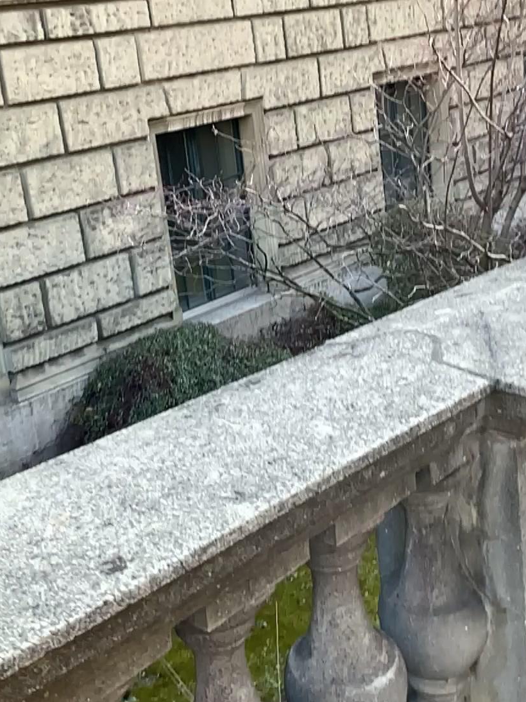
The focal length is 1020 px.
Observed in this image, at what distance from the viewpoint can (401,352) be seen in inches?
64.5

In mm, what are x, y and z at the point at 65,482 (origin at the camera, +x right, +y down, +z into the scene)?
(-247, 162, 1308)

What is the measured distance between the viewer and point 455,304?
6.11 feet

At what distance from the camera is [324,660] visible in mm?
1654

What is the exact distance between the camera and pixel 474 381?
152cm

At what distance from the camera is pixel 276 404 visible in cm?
147

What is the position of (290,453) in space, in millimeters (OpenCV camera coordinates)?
(37, 131, 1333)

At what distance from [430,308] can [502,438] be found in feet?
0.91

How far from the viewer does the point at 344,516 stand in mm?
1538

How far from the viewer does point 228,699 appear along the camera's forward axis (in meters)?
1.50

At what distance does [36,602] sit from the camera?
1.05 m

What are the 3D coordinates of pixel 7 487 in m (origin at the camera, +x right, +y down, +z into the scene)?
(-0.32, 0.17, 1.32)

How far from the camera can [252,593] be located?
1425 millimetres
